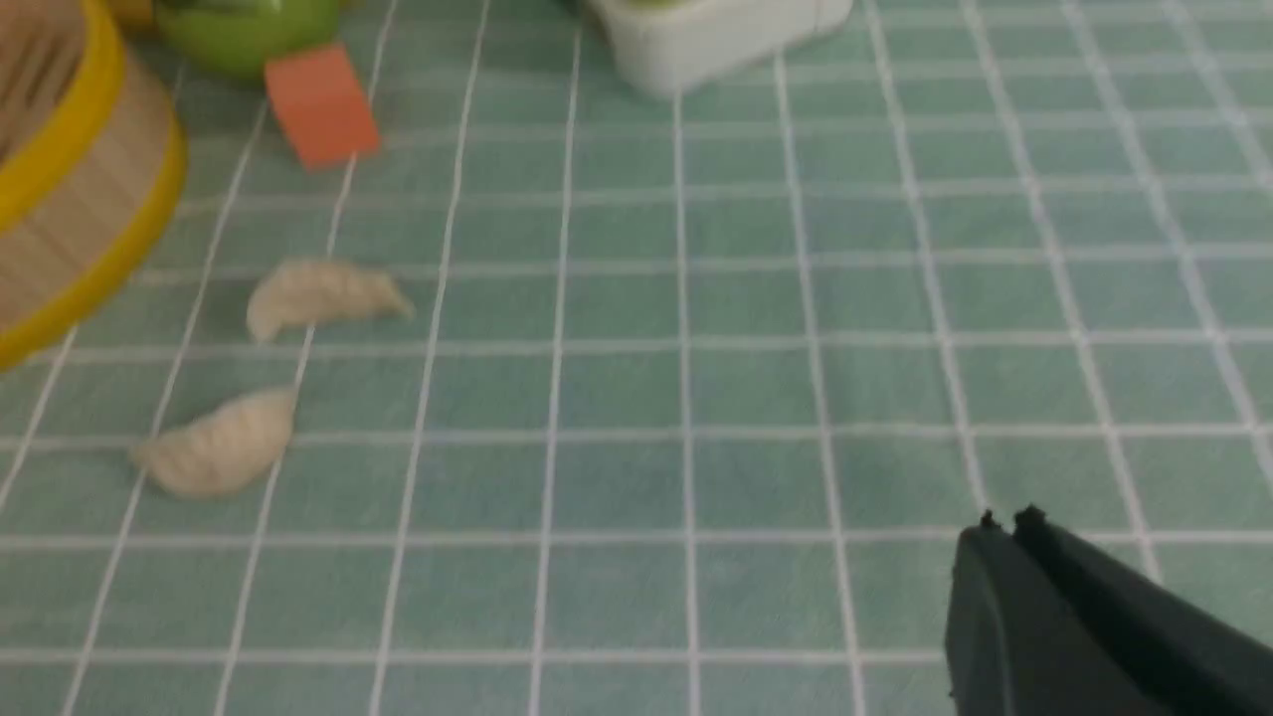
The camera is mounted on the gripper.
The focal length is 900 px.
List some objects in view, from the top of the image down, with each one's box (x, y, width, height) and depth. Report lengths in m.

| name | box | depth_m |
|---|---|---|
| yellow wooden round container | [0, 0, 186, 370] | 0.343 |
| orange block | [265, 44, 115, 127] | 0.379 |
| beige shell-shaped object | [247, 260, 167, 83] | 0.341 |
| beige shell-shaped object | [131, 387, 166, 112] | 0.303 |

